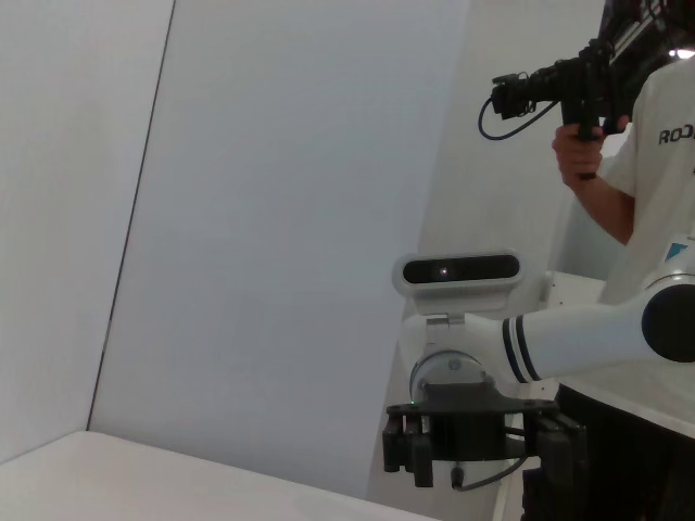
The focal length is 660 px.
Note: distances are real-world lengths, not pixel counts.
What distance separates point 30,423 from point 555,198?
1572 millimetres

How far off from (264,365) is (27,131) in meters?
0.40

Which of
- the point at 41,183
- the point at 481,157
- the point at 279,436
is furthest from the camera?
the point at 481,157

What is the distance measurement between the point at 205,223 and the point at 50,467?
0.35 meters

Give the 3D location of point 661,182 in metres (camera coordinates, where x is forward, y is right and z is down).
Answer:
(1.072, 0.516, -0.130)

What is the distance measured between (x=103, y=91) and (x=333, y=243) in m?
0.34

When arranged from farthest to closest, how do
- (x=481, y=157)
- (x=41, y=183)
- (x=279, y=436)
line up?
(x=481, y=157) → (x=279, y=436) → (x=41, y=183)

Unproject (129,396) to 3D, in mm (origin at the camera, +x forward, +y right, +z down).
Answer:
(879, -278, 176)

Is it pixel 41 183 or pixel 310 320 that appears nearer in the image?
pixel 41 183

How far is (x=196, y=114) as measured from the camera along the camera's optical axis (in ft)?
2.97

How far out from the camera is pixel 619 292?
1.08 m

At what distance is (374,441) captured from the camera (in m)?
0.86

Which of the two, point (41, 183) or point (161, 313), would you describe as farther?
point (161, 313)

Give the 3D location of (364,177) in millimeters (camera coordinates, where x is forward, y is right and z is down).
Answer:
(893, 32, -117)

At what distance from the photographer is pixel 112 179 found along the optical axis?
836mm

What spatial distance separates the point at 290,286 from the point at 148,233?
0.672 ft

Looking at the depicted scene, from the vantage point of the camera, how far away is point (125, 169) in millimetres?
865

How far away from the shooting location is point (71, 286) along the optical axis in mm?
782

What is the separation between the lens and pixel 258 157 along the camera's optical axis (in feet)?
2.95

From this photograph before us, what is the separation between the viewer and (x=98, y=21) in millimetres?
737

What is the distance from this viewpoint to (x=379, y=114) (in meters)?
0.90

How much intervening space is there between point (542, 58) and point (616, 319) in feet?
5.06

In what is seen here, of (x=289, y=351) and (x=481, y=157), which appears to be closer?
(x=289, y=351)
